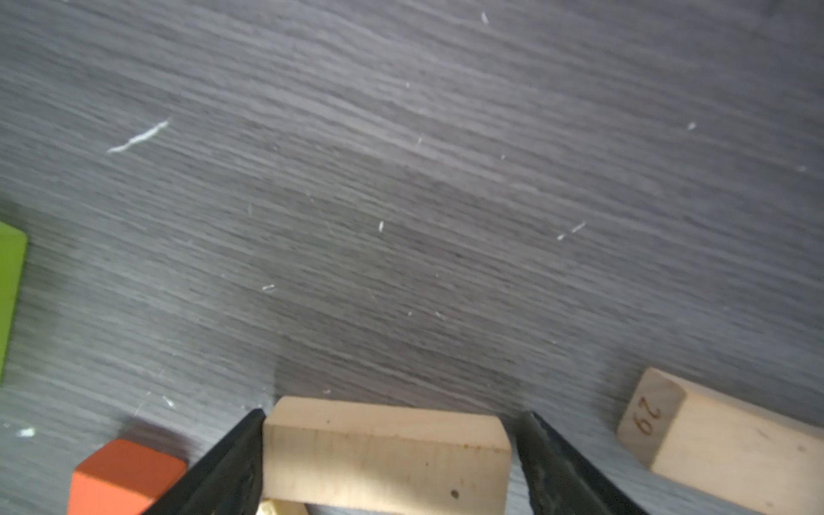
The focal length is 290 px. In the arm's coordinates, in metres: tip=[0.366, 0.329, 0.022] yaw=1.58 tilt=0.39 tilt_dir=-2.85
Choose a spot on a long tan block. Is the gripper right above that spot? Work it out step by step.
Long tan block: pixel (350, 455)
Spot straight below the gripper: (395, 423)
Offset right in the image: about -0.012 m
Offset up in the image: about -0.001 m
Image right, in the arm's axes = (cos(yaw), sin(yaw)) = (cos(1.58), sin(1.58)) = (-0.009, 1.000)
Image up, in the arm's axes = (-sin(yaw), cos(yaw)) = (-1.000, -0.009)
Move = offset right * image right + offset up * image up = -0.012 * (-0.009, 1.000) + (-0.001) * (-1.000, -0.009) = (0.001, -0.012) m
Goal = tip + move = (0.366, 0.329) + (0.001, -0.012) = (0.367, 0.317) m
Length of the move = sqrt(0.001^2 + (-0.012)^2) = 0.012 m
Lined up (within 0.02 m)? 0.012 < 0.02, so yes
